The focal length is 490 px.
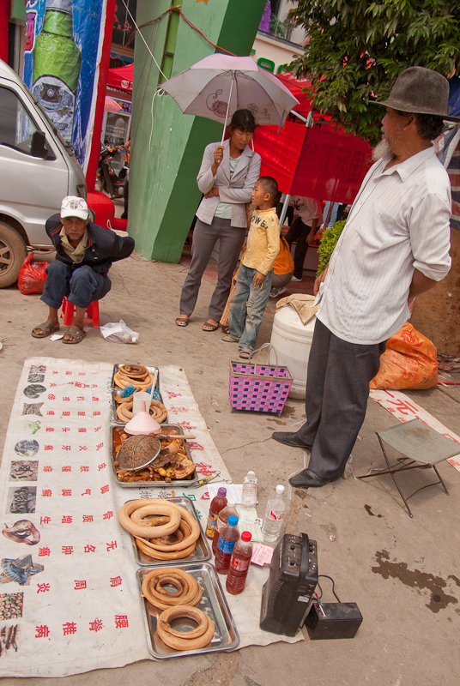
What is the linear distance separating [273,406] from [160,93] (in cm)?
547

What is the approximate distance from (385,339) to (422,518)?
121cm

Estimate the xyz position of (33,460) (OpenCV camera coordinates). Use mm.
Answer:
(-1134, 674, 2814)

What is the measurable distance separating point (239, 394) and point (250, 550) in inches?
67.2

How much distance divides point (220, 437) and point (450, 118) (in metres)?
2.40

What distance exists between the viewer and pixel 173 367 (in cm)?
429

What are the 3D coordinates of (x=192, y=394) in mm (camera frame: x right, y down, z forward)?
(-304, 416, 3980)

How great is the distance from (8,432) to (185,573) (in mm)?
1459

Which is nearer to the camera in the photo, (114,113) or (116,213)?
(116,213)

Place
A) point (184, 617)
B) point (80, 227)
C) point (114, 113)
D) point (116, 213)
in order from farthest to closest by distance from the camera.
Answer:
1. point (114, 113)
2. point (116, 213)
3. point (80, 227)
4. point (184, 617)

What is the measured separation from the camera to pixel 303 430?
347 cm

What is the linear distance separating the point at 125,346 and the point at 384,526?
8.84 feet

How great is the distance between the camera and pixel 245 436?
11.8ft

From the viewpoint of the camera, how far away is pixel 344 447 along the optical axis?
10.1 feet

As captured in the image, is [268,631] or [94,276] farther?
[94,276]

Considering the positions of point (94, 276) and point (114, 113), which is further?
point (114, 113)

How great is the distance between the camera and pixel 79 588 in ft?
6.98

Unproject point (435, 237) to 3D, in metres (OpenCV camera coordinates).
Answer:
(1.04, -0.53, 2.46)

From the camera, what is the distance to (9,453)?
2820mm

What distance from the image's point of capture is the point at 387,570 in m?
2.63

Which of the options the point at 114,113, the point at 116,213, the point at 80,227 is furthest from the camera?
the point at 114,113

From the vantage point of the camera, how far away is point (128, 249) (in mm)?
4574

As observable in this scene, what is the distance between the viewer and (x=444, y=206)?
2.43 m
